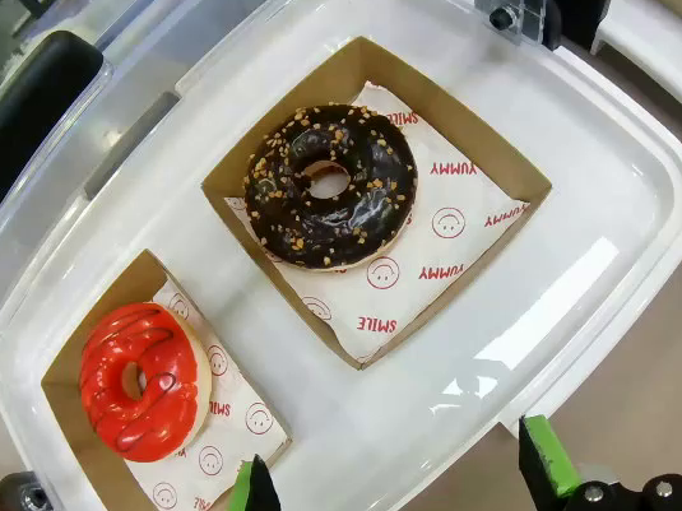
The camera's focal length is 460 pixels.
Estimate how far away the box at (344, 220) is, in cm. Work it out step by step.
Real size ≈ 14.2 cm
Edges: (277, 288), (461, 104)
Size in pixels = √((461 - 277)² + (288 - 104)²) = 260 px
Distance = focal length · real size / size in pixels = 460 · 14.2 / 260 = 25.1 cm
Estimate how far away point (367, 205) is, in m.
0.225
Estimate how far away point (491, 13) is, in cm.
22.8
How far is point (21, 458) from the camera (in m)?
0.293
